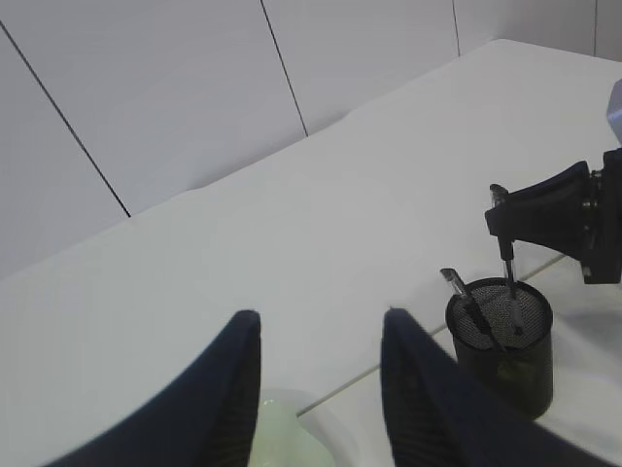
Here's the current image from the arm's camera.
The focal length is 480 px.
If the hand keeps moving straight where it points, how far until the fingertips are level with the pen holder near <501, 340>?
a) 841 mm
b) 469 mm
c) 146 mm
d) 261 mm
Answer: d
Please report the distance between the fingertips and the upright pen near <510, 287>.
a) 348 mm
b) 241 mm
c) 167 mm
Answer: a
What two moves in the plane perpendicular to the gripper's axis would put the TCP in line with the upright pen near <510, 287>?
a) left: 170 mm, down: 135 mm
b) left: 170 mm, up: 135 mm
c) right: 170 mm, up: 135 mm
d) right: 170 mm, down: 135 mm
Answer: d
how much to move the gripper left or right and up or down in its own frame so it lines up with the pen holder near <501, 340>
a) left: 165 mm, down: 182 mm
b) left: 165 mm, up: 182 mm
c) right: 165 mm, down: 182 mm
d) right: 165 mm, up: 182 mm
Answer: c
